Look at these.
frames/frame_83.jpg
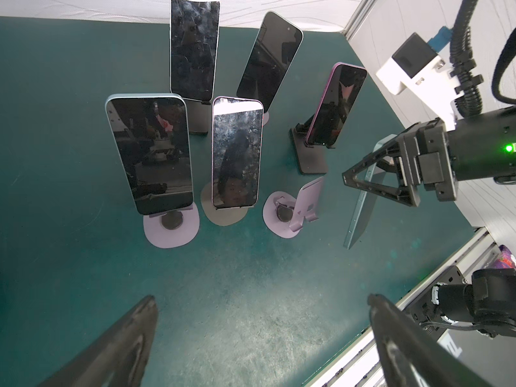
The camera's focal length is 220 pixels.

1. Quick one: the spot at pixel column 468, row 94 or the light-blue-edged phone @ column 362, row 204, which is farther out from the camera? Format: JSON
{"value": "light-blue-edged phone @ column 362, row 204"}
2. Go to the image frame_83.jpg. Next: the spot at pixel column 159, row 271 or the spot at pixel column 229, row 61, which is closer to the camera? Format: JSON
{"value": "spot at pixel column 159, row 271"}
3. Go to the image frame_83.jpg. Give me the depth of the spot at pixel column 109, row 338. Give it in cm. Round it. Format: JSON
{"value_cm": 7}
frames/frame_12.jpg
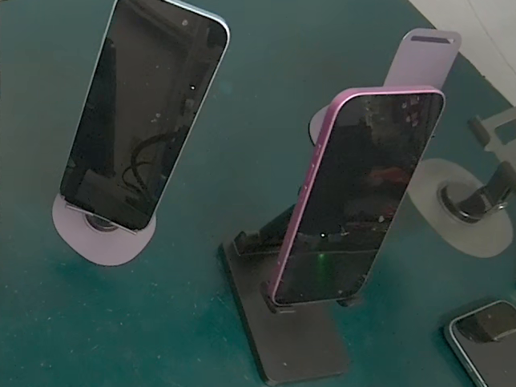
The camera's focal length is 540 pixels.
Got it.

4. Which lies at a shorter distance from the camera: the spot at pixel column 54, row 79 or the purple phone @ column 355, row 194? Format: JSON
{"value": "purple phone @ column 355, row 194"}
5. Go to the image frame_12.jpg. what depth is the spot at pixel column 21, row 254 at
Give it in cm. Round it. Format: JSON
{"value_cm": 39}
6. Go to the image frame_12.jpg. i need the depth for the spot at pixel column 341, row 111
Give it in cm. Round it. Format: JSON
{"value_cm": 34}
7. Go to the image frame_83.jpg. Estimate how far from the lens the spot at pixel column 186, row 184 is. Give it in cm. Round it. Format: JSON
{"value_cm": 28}
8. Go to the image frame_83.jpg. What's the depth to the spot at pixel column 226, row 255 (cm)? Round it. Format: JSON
{"value_cm": 36}
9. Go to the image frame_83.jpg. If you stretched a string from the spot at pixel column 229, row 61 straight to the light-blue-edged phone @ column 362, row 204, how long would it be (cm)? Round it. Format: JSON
{"value_cm": 45}
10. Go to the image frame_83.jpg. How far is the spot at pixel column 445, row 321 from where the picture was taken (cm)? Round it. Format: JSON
{"value_cm": 43}
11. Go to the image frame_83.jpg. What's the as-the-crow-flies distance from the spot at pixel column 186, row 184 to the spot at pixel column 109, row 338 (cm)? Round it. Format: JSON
{"value_cm": 22}
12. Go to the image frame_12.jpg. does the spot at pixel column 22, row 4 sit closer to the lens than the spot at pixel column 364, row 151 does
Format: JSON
{"value": false}
